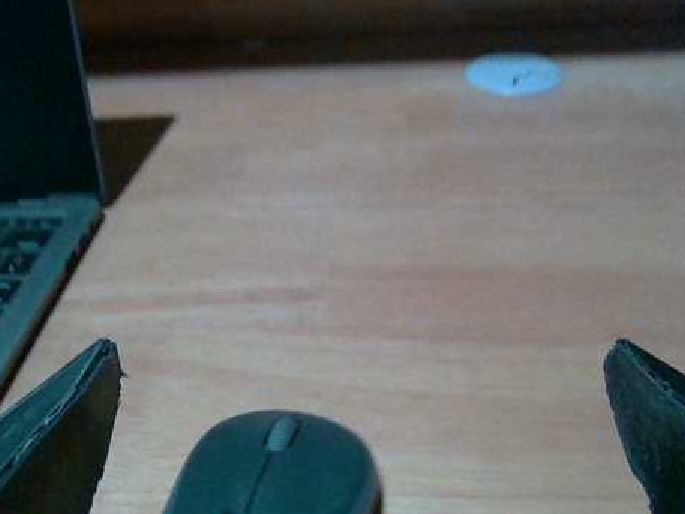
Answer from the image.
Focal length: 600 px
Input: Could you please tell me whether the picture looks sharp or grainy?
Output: Grainy and slightly blurry
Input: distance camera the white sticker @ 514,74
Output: 0.442m
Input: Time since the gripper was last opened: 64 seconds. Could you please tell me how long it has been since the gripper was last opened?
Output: It has been 64 seconds since the gripper was last opened.
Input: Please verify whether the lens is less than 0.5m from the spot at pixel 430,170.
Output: yes
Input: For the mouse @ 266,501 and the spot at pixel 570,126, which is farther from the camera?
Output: the spot at pixel 570,126
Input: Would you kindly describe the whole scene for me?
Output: A light wooden tabletop fills most of the view, with part of an open laptop on the left and a dark computer mouse near the bottom. A pale, round, flat item lies toward the far edge of the table. Two dark gripper fingers reach in from the lower left and right sides.
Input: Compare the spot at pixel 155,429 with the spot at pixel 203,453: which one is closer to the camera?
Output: the spot at pixel 203,453
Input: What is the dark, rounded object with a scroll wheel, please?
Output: A computer mouse
